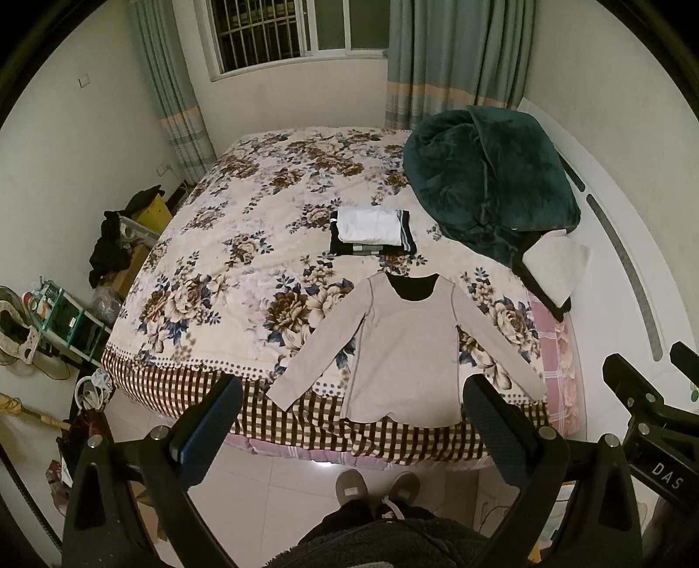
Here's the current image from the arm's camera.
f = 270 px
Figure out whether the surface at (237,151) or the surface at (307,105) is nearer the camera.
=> surface at (237,151)
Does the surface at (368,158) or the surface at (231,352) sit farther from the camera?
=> surface at (368,158)
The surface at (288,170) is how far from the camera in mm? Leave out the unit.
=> 1090
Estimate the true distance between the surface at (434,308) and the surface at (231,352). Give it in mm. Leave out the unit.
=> 535
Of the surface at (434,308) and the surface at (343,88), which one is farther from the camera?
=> surface at (343,88)
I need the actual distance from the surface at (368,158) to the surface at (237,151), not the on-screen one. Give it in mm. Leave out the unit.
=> 754
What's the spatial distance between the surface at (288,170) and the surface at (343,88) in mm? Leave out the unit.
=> 1049
